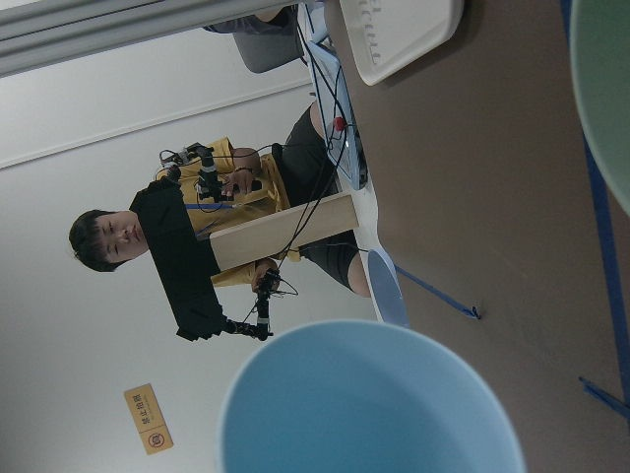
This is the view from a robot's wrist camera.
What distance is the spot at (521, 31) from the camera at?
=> around 0.26 m
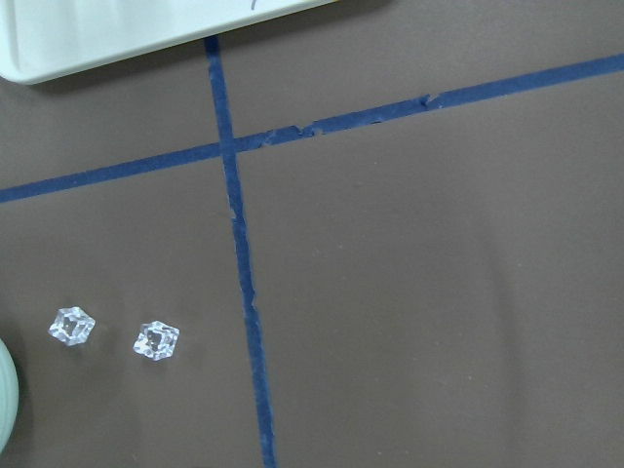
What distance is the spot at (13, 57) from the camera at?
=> around 0.33 m
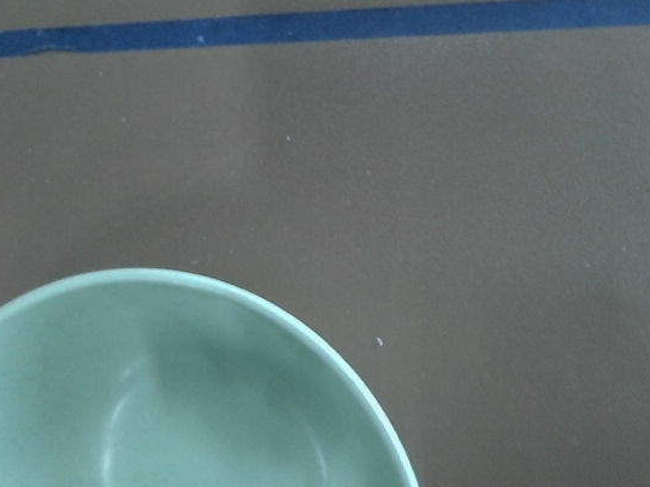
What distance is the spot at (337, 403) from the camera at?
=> around 0.17 m
